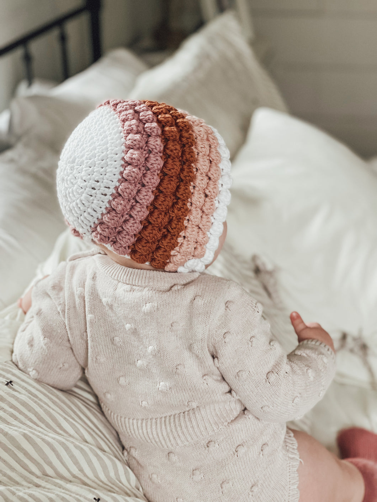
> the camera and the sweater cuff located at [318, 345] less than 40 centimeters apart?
no
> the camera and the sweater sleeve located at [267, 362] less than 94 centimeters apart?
yes
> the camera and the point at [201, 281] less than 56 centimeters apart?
no
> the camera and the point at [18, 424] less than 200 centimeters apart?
yes
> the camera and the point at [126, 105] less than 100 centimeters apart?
yes
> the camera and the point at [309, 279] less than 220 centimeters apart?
yes
